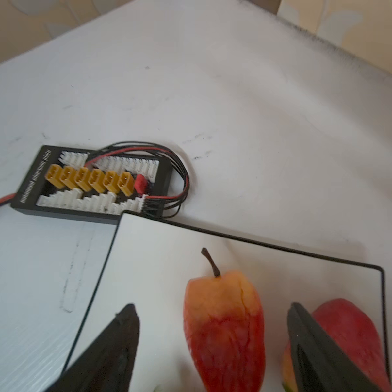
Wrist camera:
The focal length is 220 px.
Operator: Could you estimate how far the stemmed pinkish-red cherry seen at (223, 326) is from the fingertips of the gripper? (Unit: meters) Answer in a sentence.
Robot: From the fingertips, the distance to the stemmed pinkish-red cherry seen at (223, 326) comes to 0.042 meters.
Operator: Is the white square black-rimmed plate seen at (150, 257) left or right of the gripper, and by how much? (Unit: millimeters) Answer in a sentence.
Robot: The TCP must translate sideways to align with the white square black-rimmed plate seen at (150, 257), by 48 millimeters to the left.
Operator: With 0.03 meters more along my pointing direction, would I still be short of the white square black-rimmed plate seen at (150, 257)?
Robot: yes
